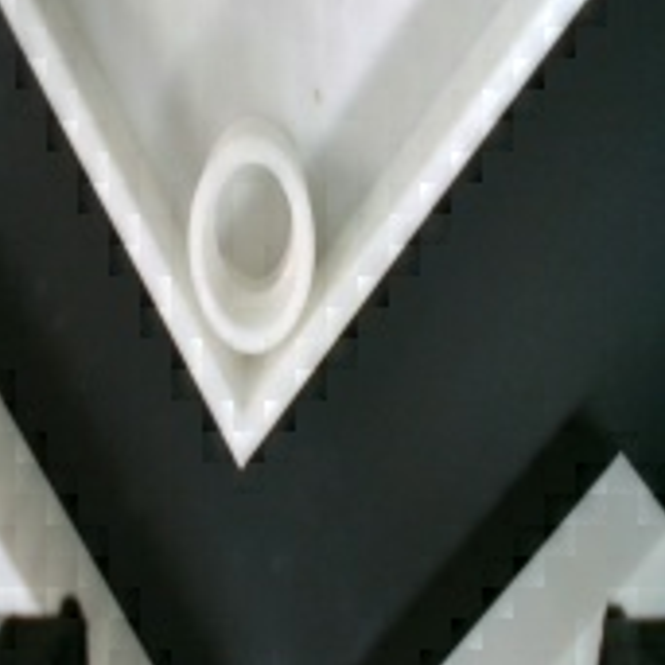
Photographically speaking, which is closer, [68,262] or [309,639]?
[68,262]

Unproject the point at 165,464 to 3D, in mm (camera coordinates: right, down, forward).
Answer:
(-53, 24, 192)

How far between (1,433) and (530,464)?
16.4cm

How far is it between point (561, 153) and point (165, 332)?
0.403 ft

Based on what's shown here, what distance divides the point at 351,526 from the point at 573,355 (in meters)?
0.08

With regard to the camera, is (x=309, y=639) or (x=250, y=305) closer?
(x=250, y=305)

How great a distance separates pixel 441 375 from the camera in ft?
0.64

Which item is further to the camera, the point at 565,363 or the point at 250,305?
the point at 565,363

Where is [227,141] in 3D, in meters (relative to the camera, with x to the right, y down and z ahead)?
(-0.029, -0.029, 0.166)

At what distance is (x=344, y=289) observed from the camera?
0.16 metres

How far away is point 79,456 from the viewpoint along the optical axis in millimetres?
189

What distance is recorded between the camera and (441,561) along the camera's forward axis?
20.6 centimetres

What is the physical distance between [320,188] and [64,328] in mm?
81

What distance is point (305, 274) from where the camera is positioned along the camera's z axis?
0.16 meters

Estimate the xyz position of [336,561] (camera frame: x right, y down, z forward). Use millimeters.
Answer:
(1, 43, 203)

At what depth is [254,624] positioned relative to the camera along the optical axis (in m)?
0.20

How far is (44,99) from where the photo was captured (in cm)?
17.0

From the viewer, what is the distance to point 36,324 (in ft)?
0.59

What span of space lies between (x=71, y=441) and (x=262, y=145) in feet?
0.27

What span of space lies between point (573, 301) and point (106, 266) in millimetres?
143

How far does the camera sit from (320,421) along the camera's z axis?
19.5cm
